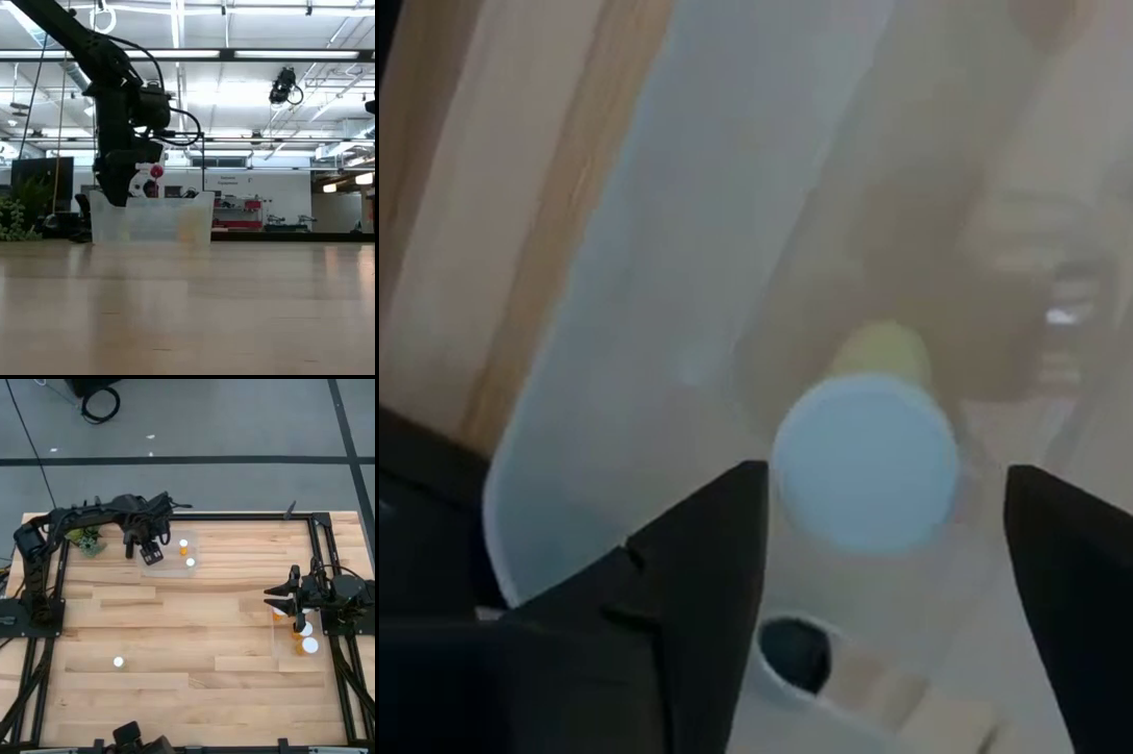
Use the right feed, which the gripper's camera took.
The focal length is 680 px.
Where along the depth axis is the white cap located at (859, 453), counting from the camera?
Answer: 10.0 cm
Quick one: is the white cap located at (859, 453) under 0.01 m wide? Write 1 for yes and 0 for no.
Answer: 0
